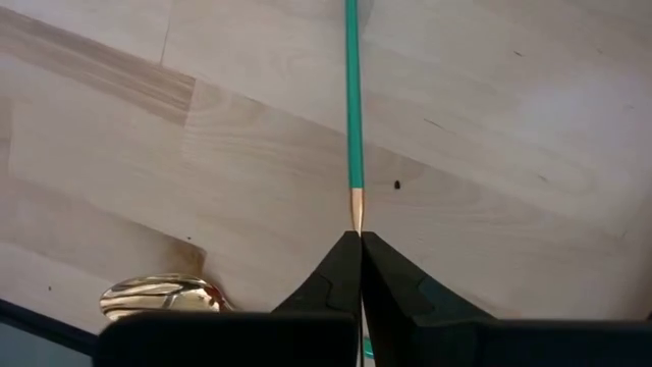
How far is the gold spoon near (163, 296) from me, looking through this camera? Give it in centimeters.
18.4 cm.

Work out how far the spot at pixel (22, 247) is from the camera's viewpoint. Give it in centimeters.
21.2 cm.

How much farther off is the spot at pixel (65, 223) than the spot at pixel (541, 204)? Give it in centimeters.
3.3 cm.

